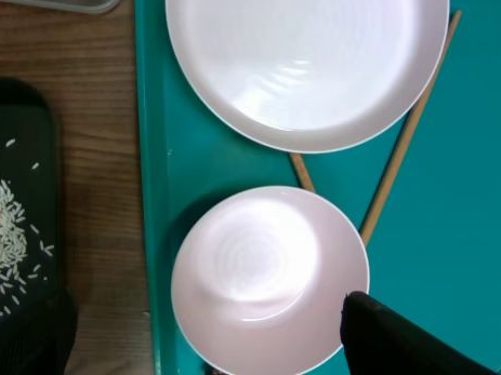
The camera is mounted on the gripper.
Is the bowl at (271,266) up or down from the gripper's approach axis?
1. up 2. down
2
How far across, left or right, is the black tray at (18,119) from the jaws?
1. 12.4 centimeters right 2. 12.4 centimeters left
2
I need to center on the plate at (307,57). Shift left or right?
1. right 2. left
1
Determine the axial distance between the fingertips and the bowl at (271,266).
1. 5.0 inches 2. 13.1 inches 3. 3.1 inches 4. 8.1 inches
1
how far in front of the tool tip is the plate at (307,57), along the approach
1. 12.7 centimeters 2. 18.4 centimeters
2
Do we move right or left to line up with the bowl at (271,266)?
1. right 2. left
1
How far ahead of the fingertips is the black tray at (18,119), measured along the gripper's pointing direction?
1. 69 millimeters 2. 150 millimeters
2
